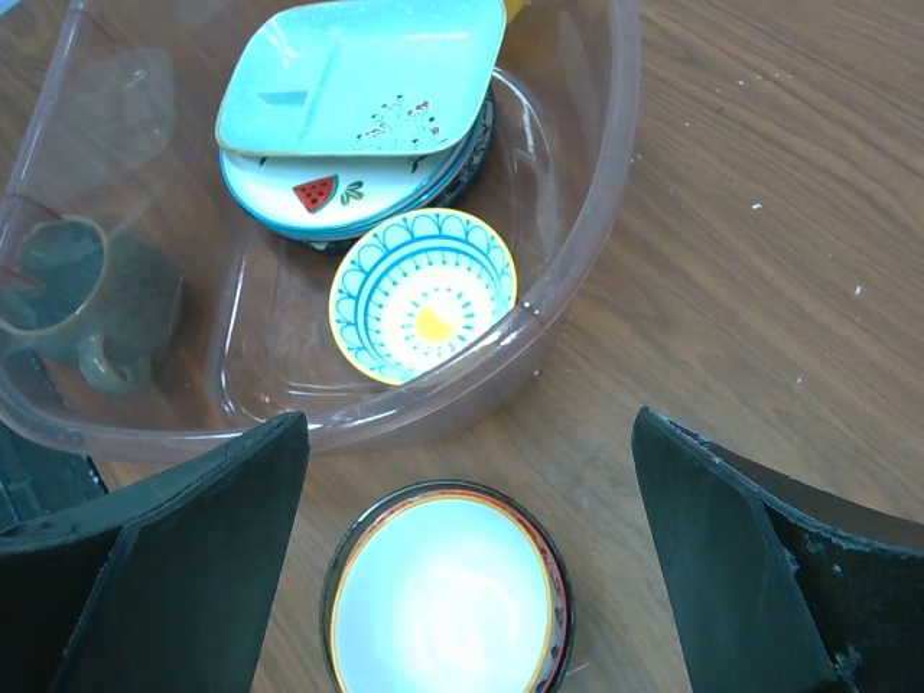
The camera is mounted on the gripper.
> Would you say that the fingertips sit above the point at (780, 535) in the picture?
Yes.
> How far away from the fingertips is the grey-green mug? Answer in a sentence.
I'd put it at 0.335 m.
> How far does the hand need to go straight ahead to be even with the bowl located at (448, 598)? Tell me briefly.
Still 0.010 m.
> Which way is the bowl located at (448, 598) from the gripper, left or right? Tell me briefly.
Left!
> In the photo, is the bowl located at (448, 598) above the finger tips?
No.
